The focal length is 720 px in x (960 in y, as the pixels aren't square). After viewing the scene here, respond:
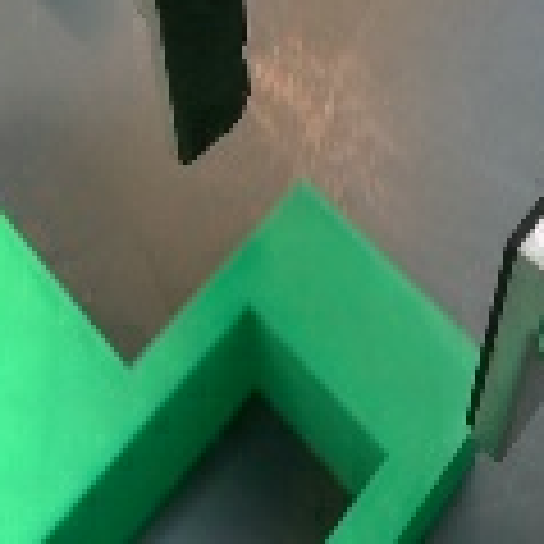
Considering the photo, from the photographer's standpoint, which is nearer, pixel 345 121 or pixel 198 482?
pixel 198 482

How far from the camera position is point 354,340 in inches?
6.21

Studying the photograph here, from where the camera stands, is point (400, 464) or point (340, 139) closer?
point (400, 464)

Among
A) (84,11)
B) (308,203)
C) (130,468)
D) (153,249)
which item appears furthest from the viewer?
(84,11)

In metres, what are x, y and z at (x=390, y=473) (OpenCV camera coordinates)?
(0.025, 0.031, 0.144)

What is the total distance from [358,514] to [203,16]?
0.089 m

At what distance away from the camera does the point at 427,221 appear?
0.687 feet

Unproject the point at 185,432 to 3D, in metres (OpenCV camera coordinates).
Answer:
(-0.020, 0.028, 0.167)

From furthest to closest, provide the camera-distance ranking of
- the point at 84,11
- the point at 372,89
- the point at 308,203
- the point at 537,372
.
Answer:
the point at 84,11 → the point at 372,89 → the point at 308,203 → the point at 537,372

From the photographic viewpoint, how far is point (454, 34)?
0.243m

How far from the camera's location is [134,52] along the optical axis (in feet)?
0.802

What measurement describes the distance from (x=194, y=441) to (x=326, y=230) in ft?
0.163

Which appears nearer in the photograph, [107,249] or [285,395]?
[285,395]

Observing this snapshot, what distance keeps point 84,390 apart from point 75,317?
0.015m

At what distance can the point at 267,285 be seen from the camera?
0.542 feet

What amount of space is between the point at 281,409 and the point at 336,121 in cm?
7.9

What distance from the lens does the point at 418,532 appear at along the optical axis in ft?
0.512

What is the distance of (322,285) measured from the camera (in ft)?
0.540

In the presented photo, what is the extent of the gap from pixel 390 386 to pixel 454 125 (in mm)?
95

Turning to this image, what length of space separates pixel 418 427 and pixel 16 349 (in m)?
0.089

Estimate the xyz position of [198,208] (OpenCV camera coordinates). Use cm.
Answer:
(-2.1, -1.4, 21.5)

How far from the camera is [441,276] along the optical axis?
0.201m

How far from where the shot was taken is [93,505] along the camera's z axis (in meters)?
0.149
